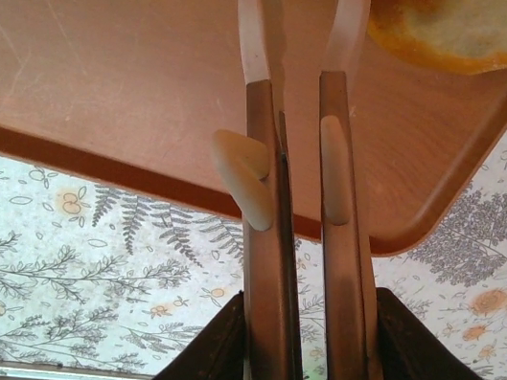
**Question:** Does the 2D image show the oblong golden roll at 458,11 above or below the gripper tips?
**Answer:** Above

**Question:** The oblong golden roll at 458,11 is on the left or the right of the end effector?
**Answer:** Right

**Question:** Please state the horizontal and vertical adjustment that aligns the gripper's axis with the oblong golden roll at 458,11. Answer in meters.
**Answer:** Right 0.052 meters and up 0.067 meters

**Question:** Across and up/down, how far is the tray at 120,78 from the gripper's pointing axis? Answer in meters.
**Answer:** Left 0.088 meters and up 0.037 meters

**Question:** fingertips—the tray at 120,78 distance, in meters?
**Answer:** 0.142 meters

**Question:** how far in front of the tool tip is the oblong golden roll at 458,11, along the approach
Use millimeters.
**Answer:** 73 millimeters

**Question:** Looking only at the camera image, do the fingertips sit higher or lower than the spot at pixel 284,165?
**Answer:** Lower

